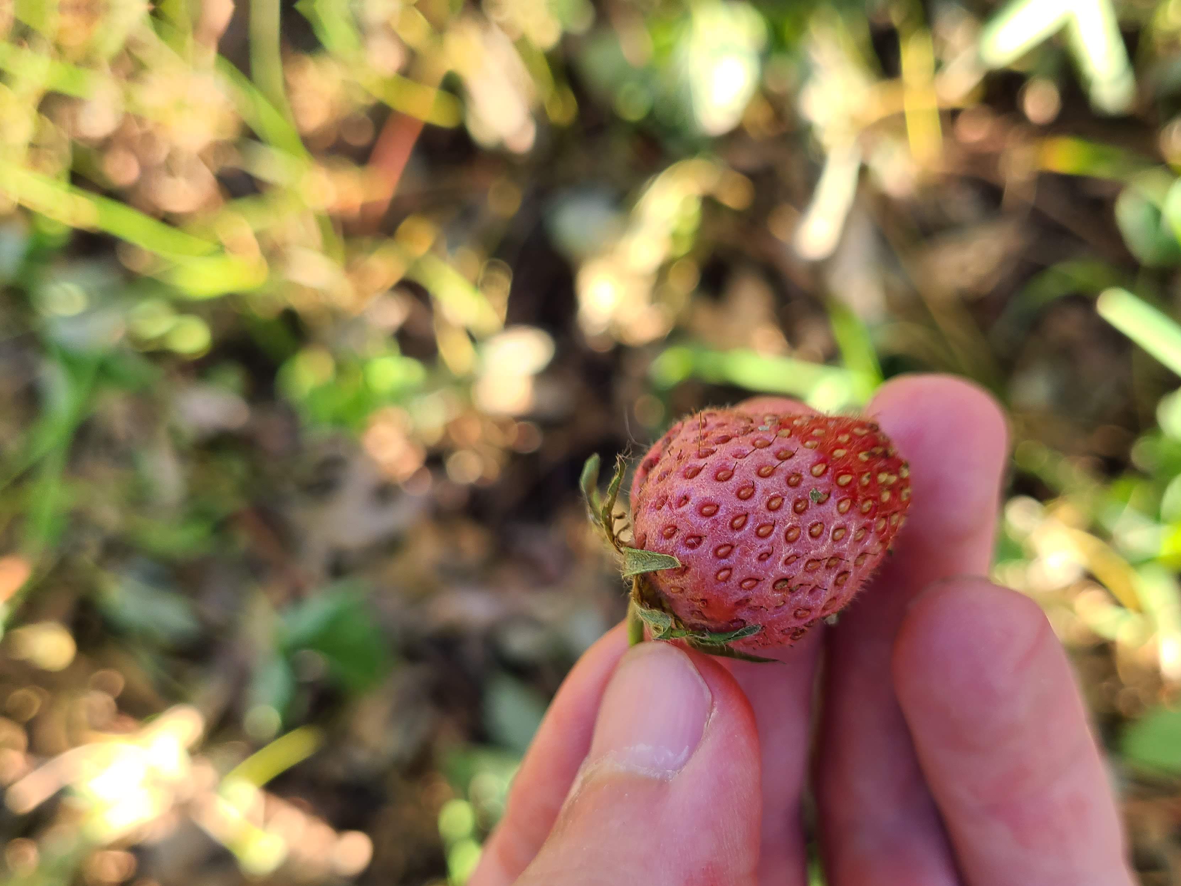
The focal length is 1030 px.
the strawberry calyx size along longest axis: 21 millimeters
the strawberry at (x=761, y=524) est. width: 21 millimeters
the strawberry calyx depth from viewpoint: 87 millimeters
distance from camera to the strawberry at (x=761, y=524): 90 millimeters
